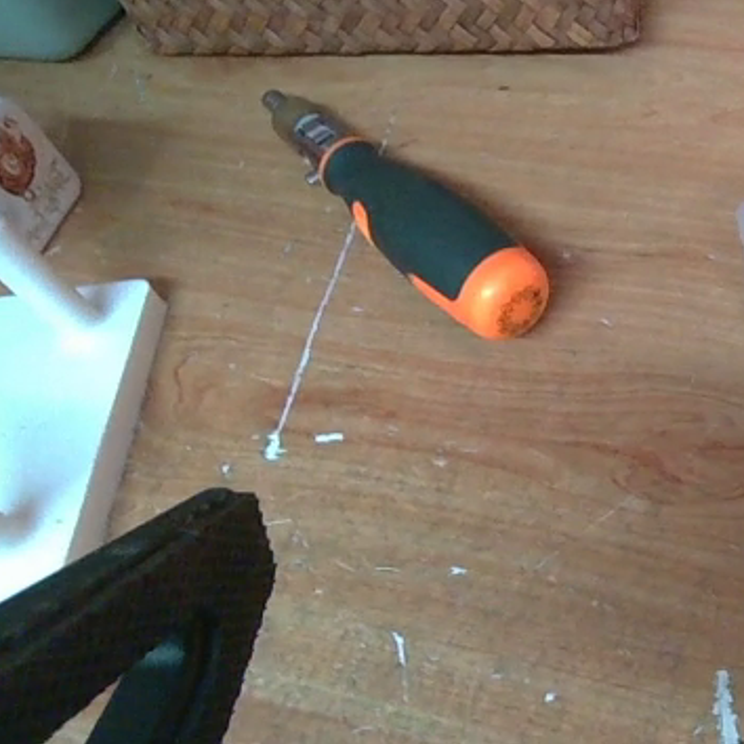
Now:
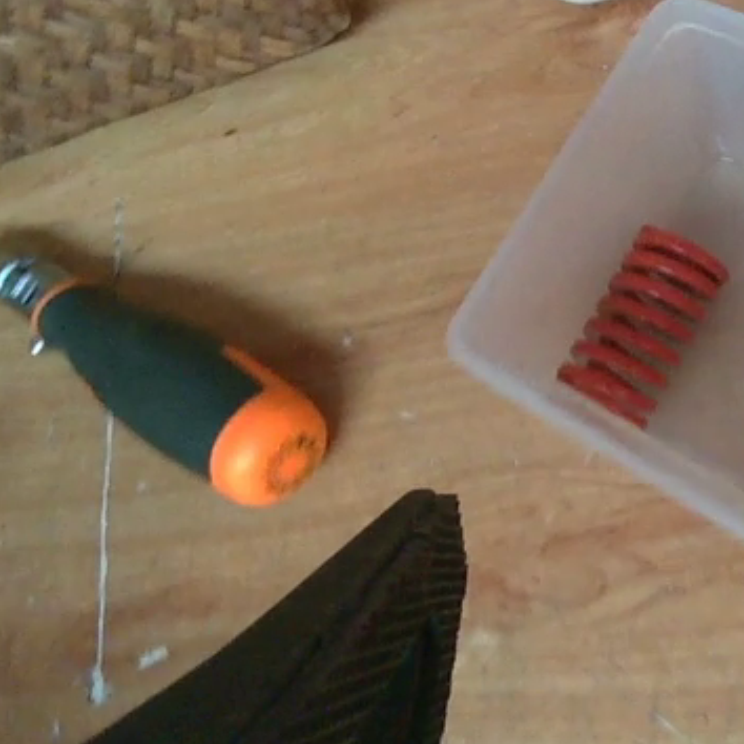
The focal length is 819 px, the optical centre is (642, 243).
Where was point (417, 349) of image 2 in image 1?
[625, 277]
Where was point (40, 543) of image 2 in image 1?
[254, 326]
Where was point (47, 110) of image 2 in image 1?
[382, 21]
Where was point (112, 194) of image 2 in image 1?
[391, 101]
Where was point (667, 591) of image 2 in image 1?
out of view
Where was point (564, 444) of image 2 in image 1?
[737, 377]
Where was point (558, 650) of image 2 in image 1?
[697, 529]
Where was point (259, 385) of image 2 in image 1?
[513, 243]
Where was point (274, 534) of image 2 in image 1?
[464, 376]
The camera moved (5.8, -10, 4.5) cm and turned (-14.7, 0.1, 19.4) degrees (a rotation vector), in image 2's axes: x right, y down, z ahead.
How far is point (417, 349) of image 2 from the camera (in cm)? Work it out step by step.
Match in image 1: (625, 277)
Lens distortion: small
With the camera's turn undone = (625, 277) rotated by (14.7, -0.1, -19.4) degrees = (600, 72)
Parallax in y = 72 - 349 = -277 px
Pixels from centre = 72 - 243 = -171 px
Depth = (focal length * move down - pixels from centre * move ahead) / parallax = (819 * (-10) - (-171) * 4.5) / (-277) = (-8190 - (-769.5)) / (-277) = -7420.5 / (-277) = 26.8 cm
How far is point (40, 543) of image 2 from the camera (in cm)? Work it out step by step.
Match in image 1: (254, 326)
Lens distortion: too large to triangulate
Depth by eye: about 27.1 cm
